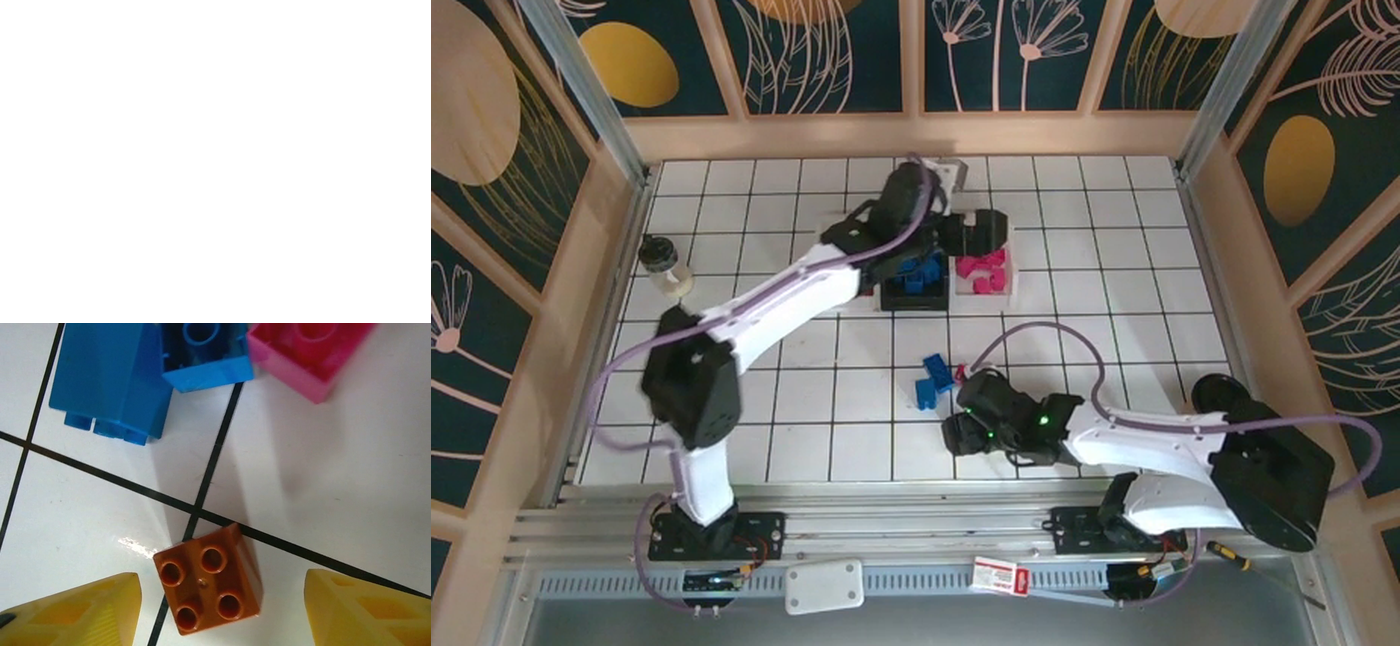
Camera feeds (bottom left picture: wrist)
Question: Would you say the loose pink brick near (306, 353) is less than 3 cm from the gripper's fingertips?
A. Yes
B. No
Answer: B.

